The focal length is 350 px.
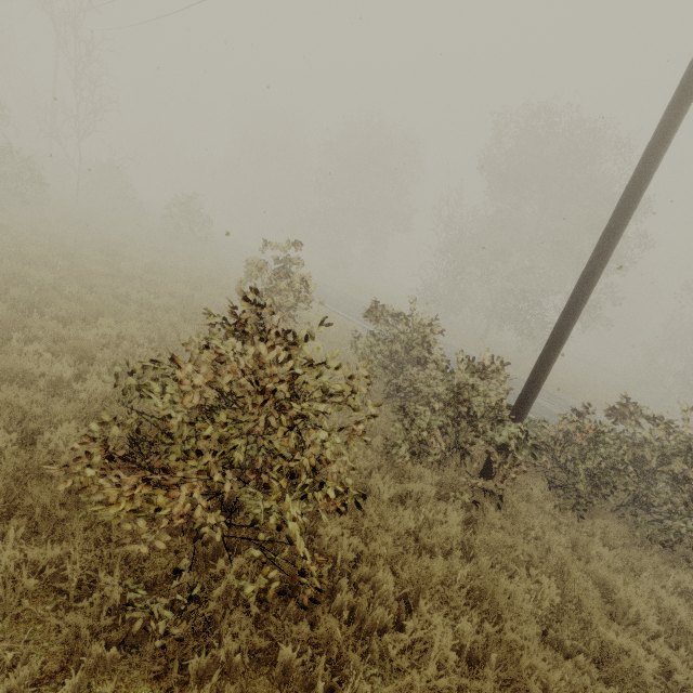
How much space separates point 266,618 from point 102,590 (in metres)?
1.60

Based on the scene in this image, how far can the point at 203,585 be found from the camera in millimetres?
3488

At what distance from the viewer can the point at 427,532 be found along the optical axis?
210 inches

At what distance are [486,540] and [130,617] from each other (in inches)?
181

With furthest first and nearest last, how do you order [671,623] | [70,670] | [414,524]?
[671,623], [414,524], [70,670]

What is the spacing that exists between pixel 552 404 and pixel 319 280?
1912 centimetres

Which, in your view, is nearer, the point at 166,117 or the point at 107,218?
the point at 107,218

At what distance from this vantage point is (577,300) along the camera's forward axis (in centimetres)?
554

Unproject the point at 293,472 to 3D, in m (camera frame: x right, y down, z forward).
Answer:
(-0.43, 1.04, 2.86)

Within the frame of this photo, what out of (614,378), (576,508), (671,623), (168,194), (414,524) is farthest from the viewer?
(168,194)

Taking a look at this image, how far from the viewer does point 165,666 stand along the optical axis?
2.85 meters

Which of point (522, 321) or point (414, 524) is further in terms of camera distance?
point (522, 321)

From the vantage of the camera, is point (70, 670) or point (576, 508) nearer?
point (70, 670)

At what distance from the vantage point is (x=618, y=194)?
20.9 m

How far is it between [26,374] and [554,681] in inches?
302

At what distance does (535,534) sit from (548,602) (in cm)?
154

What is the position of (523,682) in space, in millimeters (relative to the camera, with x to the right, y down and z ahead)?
(1743, 3311, 3412)

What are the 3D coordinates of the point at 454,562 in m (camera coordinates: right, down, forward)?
(1.47, 2.95, 4.74)

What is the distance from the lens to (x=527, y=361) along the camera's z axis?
26.0m

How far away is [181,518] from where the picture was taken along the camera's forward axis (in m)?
3.04

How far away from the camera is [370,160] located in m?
34.5
